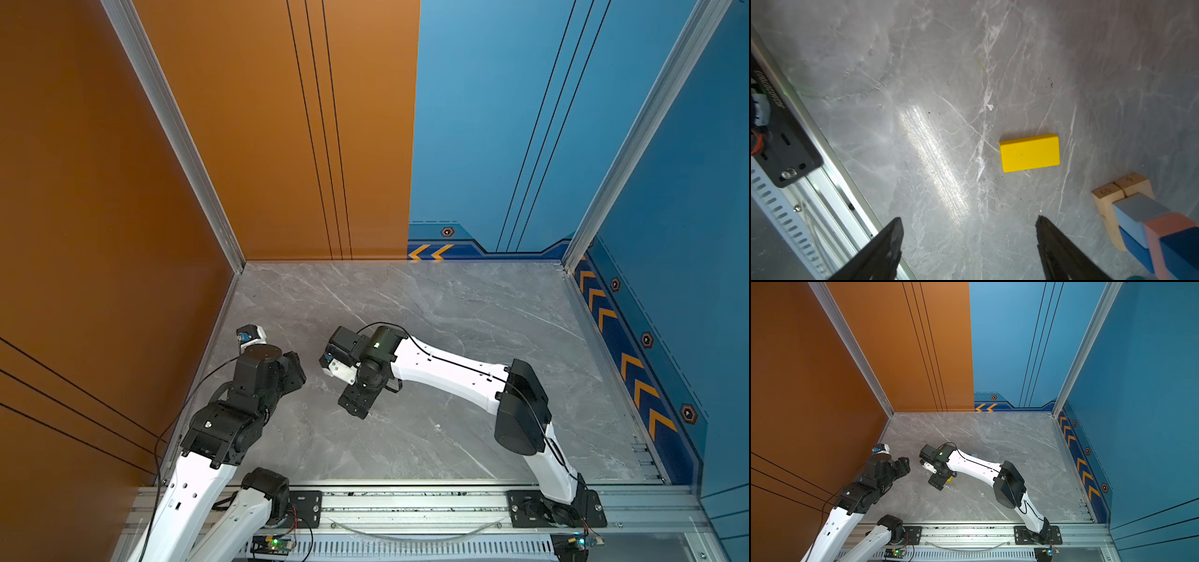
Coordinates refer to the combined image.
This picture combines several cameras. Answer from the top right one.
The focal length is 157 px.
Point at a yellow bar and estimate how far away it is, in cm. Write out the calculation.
Position in the image: (1030, 153)
Edge pixels: (1000, 157), (1059, 148)
Apparent size = sqrt((1059 - 1000)**2 + (157 - 148)**2) = 60 px
True size ~ 6.2 cm
Depth = focal length * true size / apparent size = 157 * 6.2 / 60 = 16.2 cm
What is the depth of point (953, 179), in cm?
19.5
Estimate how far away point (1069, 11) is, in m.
0.152
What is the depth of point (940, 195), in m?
0.200
